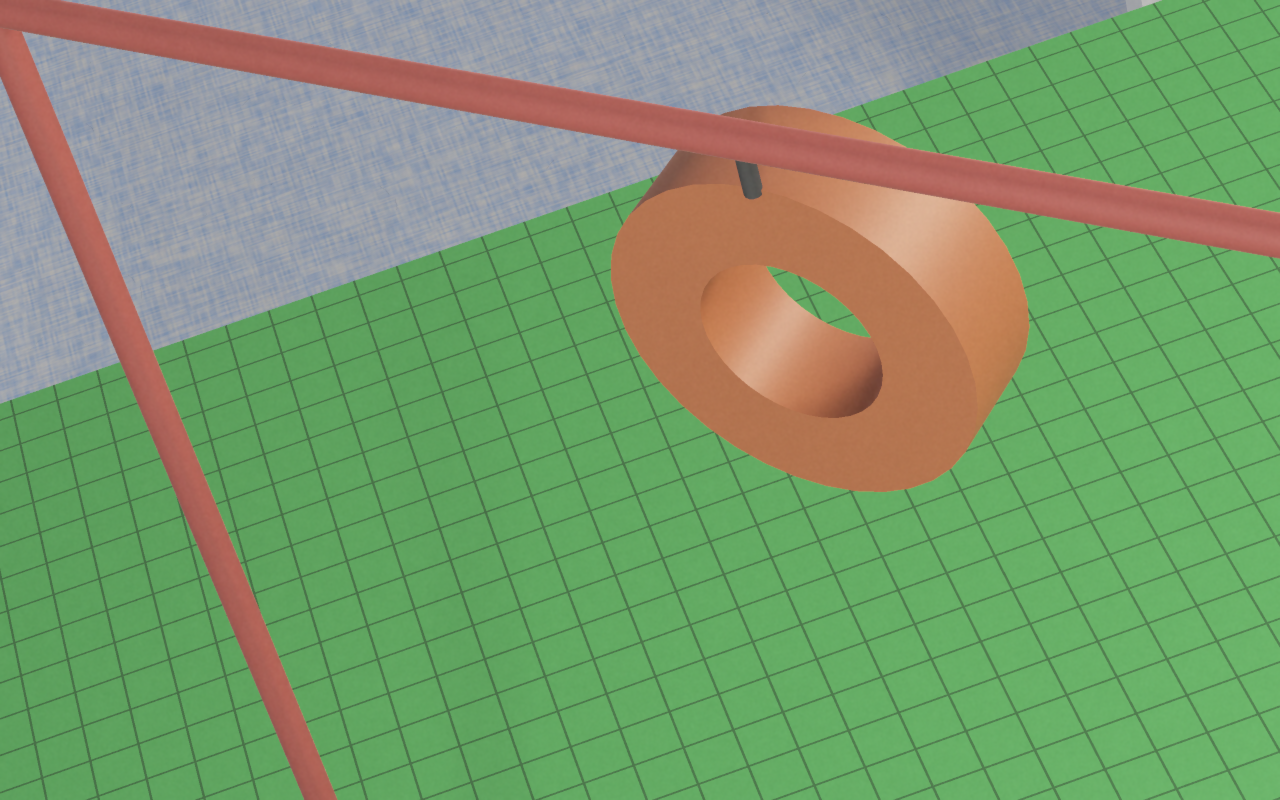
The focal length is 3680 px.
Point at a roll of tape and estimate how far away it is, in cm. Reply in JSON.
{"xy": [800, 364], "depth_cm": 59.3}
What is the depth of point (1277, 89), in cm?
120.2
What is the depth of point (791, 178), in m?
0.554
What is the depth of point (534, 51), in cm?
273.3
